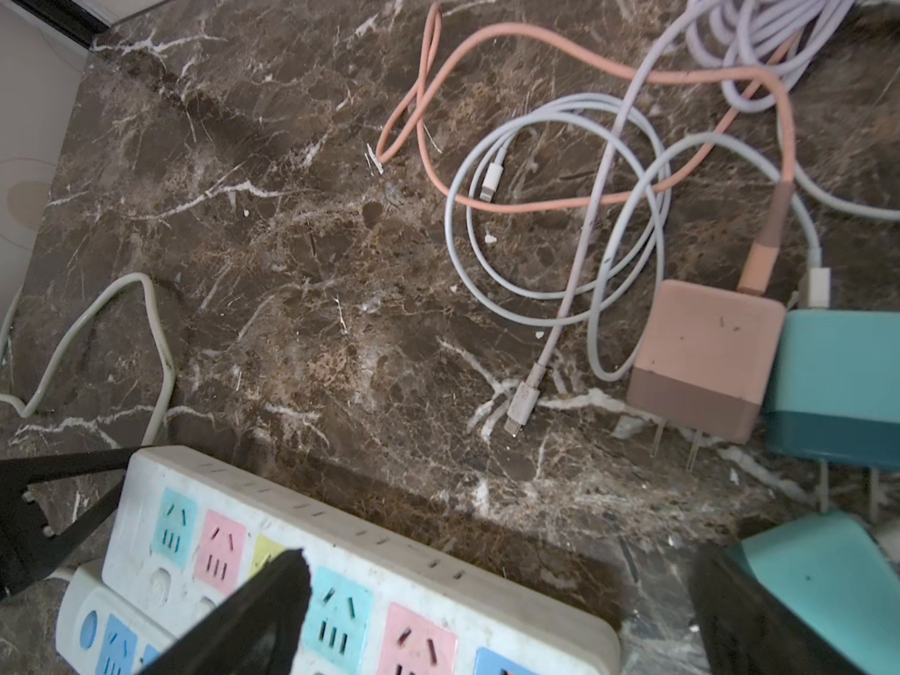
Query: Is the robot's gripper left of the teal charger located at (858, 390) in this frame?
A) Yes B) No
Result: A)
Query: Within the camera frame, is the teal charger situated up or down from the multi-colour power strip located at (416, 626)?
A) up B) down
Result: A)
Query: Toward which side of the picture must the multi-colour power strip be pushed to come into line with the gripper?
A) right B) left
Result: A)
